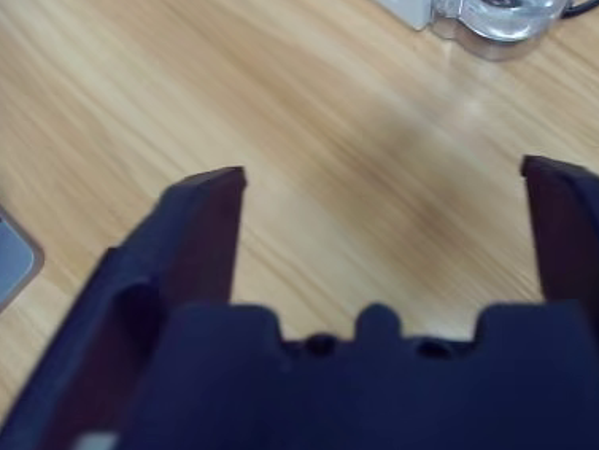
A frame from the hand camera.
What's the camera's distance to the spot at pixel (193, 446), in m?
Its depth is about 0.050m.

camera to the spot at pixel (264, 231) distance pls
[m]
Somewhere near 0.303m.

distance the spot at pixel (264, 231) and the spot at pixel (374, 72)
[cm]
Roughly 12.6cm.

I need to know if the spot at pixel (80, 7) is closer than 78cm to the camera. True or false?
True

